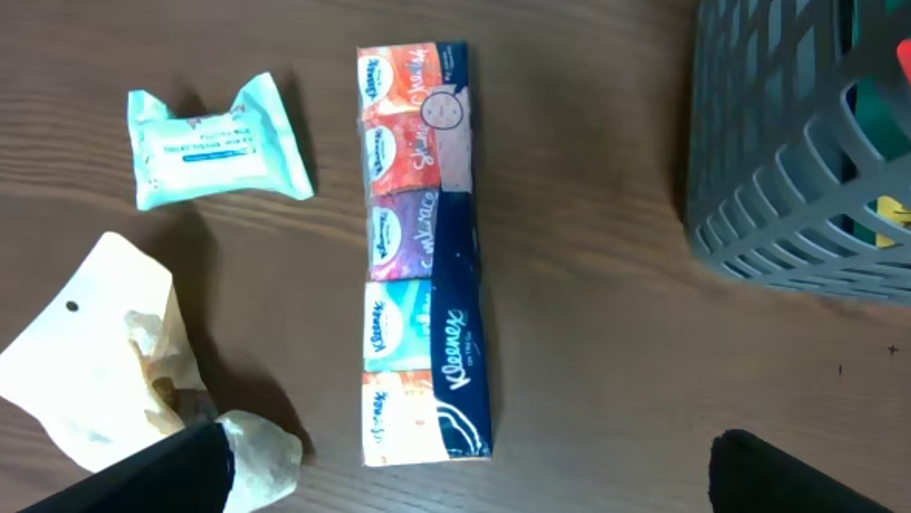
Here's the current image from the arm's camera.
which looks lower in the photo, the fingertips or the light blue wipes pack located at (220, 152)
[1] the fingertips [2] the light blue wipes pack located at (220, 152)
1

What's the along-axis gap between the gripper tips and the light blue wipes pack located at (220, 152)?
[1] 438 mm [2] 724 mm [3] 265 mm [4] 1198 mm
3

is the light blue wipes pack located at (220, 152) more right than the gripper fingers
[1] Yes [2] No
2

